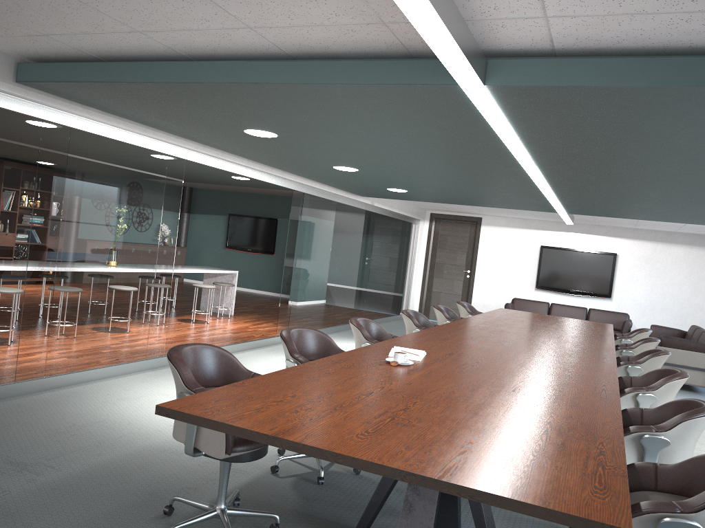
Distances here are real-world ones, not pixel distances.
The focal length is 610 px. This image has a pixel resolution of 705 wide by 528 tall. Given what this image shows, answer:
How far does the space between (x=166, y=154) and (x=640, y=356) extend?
430 cm

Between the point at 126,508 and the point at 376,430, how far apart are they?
1.45m

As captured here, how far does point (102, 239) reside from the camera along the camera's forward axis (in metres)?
4.68

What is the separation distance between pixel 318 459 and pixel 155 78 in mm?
2259

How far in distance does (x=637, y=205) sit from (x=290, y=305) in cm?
409

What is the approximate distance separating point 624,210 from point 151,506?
5784 mm

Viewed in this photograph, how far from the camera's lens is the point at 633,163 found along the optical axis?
3.99 meters

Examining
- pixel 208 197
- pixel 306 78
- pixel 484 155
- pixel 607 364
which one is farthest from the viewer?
pixel 208 197

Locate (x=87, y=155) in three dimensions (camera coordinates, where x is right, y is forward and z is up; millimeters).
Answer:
(-1934, 4460, 797)

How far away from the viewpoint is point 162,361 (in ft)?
18.0

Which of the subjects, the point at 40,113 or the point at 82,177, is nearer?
the point at 40,113

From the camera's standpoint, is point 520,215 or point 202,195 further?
point 202,195

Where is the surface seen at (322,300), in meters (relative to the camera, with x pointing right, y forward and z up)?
(-0.41, 8.46, -0.50)

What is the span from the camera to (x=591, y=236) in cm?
1104

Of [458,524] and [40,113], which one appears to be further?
[40,113]

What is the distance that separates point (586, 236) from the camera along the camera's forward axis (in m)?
11.1

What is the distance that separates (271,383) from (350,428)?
1.87 ft

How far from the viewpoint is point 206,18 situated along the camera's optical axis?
2667 mm

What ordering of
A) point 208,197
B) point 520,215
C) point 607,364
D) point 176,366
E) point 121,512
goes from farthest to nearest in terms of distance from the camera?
point 208,197
point 520,215
point 607,364
point 121,512
point 176,366

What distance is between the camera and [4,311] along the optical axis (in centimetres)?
399

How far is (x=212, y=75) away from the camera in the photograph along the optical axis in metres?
3.17

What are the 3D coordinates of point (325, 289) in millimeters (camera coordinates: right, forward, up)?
(-379, 8500, -359)

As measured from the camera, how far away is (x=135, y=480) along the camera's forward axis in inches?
119
